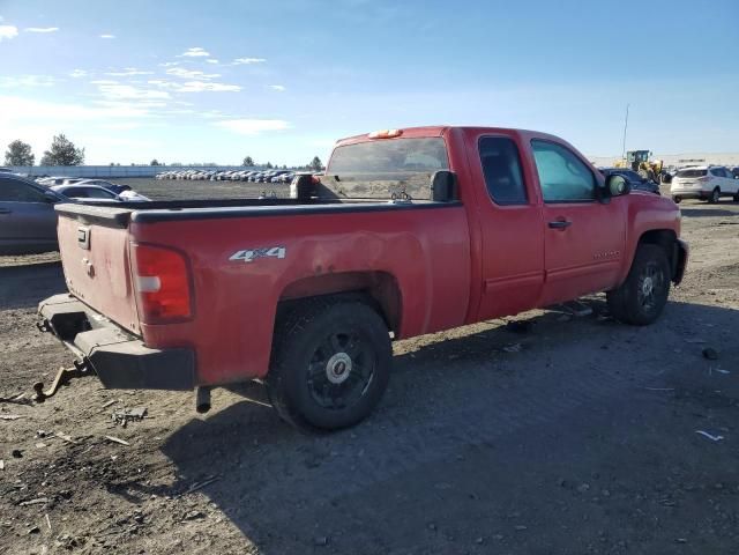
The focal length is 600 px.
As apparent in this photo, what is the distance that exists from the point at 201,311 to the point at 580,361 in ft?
12.0

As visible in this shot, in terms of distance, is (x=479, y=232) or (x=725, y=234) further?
(x=725, y=234)

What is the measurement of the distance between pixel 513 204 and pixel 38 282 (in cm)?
788

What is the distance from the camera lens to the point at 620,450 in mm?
3758

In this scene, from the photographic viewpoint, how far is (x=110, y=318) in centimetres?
367

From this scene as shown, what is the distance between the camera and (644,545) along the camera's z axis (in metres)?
2.83

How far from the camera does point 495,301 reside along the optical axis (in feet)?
15.9

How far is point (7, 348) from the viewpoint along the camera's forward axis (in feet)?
19.4

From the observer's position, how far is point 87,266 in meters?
3.89

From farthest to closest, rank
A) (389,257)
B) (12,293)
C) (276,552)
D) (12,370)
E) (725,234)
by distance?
(725,234)
(12,293)
(12,370)
(389,257)
(276,552)

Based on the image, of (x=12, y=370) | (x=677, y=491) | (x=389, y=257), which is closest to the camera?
(x=677, y=491)

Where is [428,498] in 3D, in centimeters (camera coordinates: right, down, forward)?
(32, 120, 322)

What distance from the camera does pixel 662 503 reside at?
3.19m

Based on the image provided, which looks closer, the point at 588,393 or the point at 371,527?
the point at 371,527

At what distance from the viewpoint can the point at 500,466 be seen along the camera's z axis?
3.56 m

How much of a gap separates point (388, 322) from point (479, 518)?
1.62m

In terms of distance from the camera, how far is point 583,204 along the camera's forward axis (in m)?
5.65

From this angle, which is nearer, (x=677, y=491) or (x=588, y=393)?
(x=677, y=491)

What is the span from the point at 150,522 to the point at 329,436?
1.26 meters

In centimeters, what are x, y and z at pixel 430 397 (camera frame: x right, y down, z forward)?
(47, 93, 461)

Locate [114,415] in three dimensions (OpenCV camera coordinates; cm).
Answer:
(-184, 100, 430)

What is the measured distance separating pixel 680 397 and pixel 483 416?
1632mm

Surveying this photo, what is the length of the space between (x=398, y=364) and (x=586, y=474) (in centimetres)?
216
